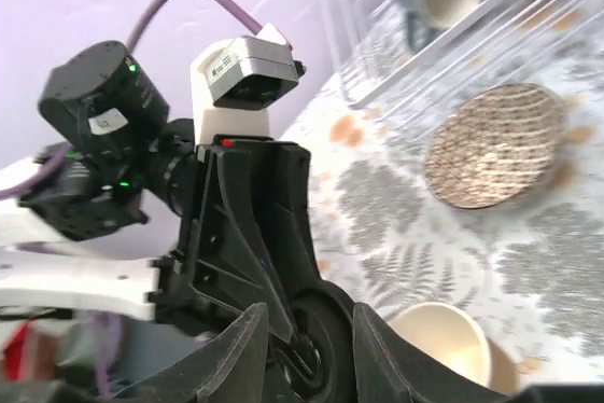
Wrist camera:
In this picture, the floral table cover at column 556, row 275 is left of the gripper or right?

Easy: right.

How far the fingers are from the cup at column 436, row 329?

Looks like 0.195 m.

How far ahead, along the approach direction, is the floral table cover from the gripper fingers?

0.127 m along the approach axis.

